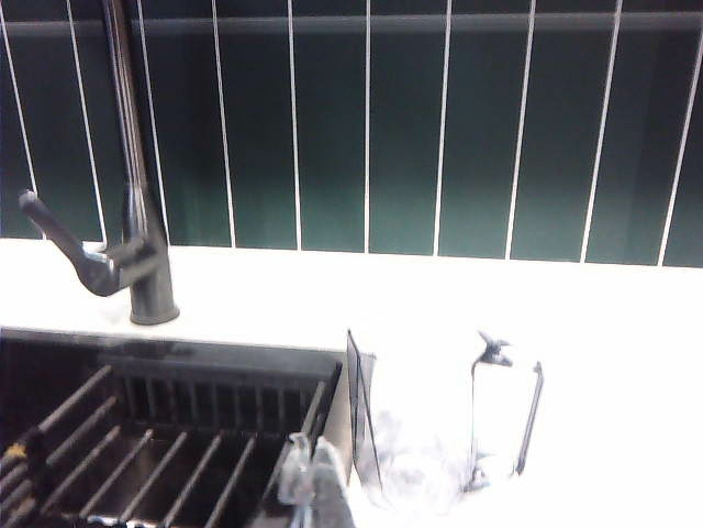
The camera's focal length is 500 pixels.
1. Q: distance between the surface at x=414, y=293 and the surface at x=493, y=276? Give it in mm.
87 mm
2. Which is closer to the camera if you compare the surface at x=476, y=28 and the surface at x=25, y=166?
The surface at x=476, y=28
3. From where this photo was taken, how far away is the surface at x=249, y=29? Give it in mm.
504 mm
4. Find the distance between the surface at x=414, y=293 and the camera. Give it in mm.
557 mm
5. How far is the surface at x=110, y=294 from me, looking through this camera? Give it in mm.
452 mm
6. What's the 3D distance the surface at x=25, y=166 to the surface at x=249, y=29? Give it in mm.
308 mm
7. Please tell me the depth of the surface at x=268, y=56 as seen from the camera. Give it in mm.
510 mm
